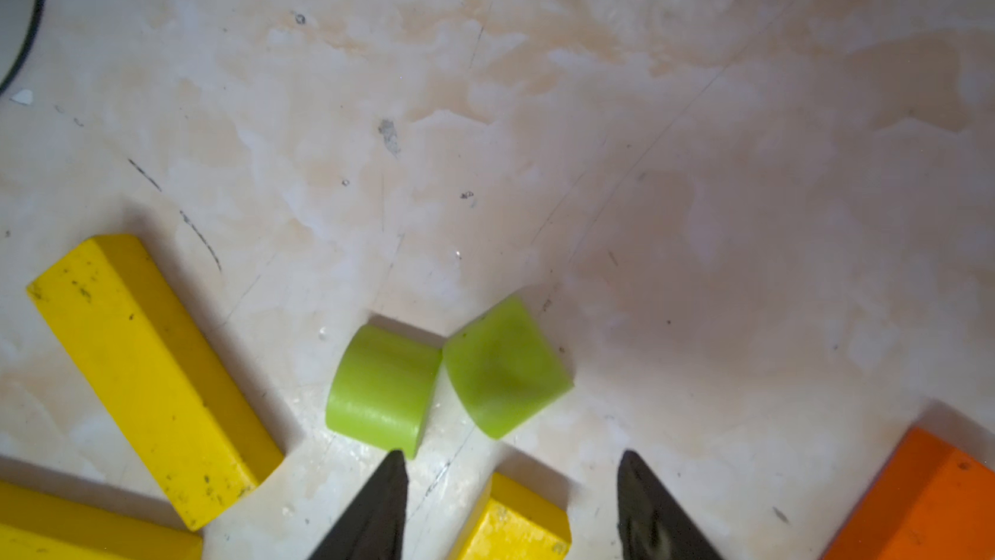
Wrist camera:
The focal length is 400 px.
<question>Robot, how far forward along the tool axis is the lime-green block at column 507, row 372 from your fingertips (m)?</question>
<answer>0.03 meters</answer>
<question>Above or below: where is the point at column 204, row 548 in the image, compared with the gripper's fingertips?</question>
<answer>below</answer>
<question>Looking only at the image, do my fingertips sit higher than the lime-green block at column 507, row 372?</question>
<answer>no</answer>
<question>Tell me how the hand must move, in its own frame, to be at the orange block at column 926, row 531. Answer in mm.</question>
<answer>134 millimeters right / 41 millimeters down / 15 millimeters forward</answer>
